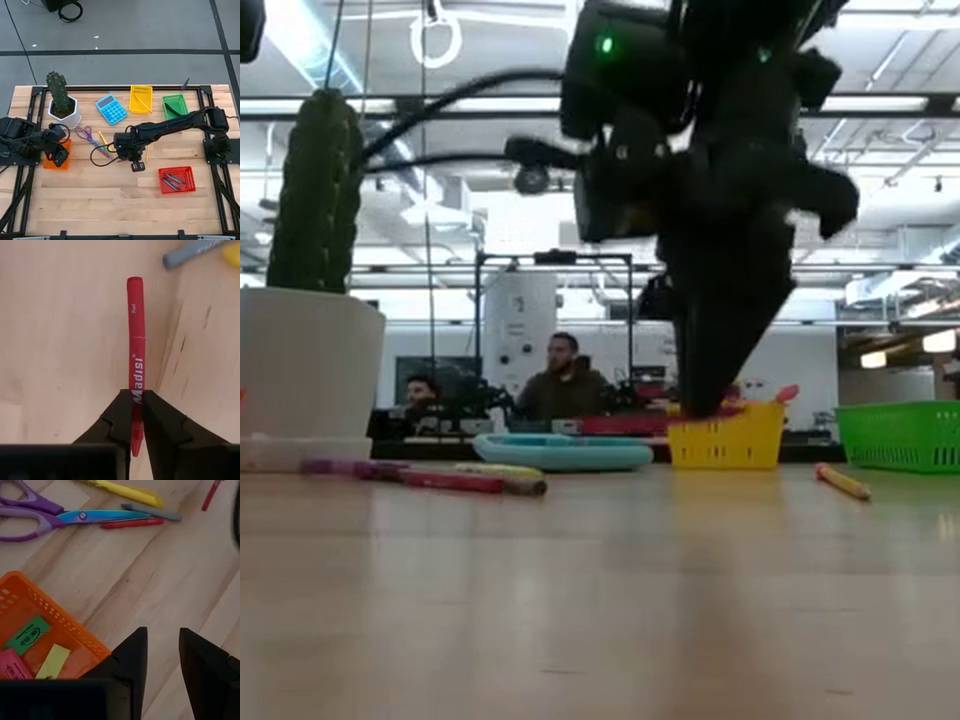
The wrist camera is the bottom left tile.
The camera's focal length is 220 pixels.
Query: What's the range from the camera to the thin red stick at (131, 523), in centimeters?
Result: 28.3 centimeters.
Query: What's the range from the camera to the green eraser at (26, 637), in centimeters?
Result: 22.9 centimeters.
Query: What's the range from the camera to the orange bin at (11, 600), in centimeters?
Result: 22.1 centimeters.
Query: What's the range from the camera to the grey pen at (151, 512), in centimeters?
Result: 29.1 centimeters.
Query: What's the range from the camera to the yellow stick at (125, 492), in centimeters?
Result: 28.0 centimeters.
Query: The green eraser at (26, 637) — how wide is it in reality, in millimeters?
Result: 20 millimeters.
